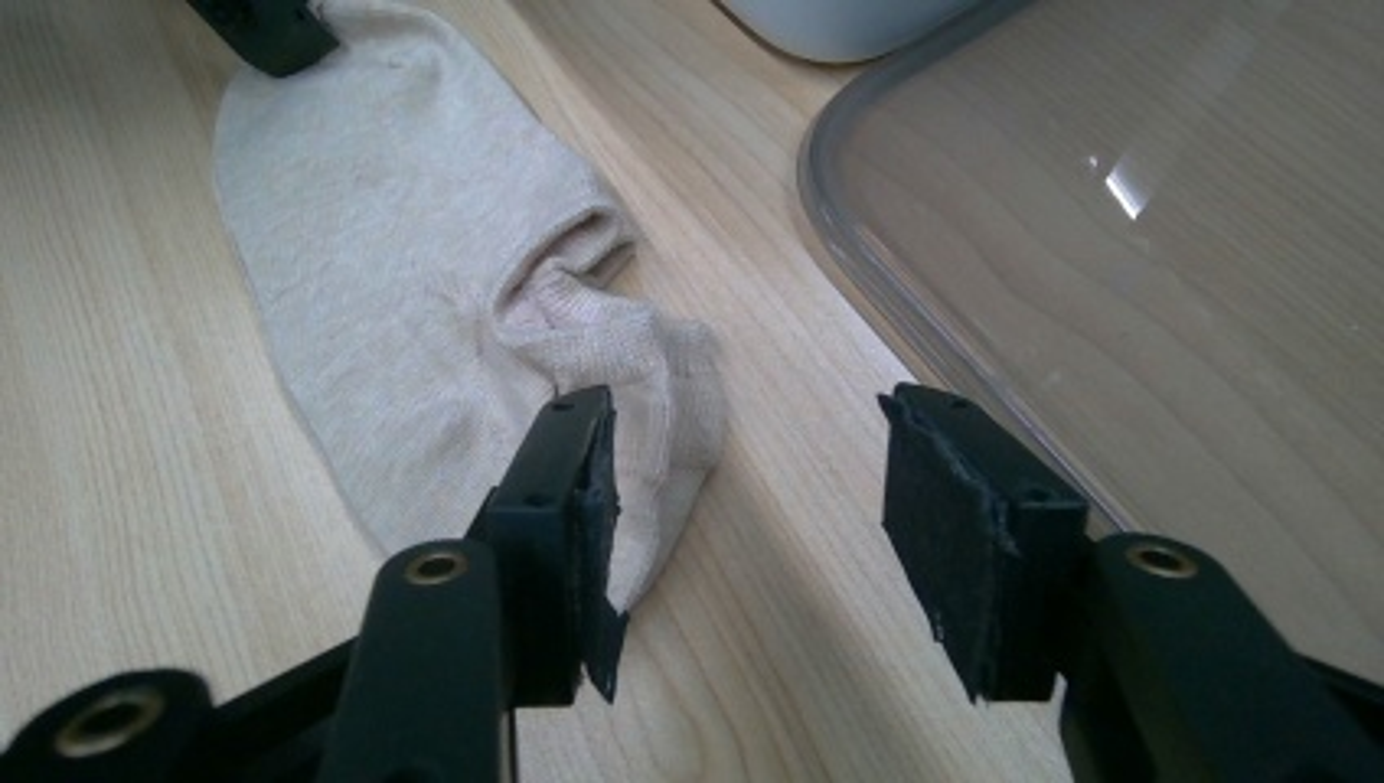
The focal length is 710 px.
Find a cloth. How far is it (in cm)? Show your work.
Position in the image: (435, 233)
Edges: (304, 424), (619, 208)
Apparent size = √((619 - 304)² + (424 - 208)²) = 382 px
True size ≈ 8.8 cm
Depth = focal length · true size / apparent size = 710 · 8.8 / 382 = 16.4 cm
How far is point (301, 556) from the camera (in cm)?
15.0
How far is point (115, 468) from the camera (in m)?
0.161
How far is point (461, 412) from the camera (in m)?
0.158
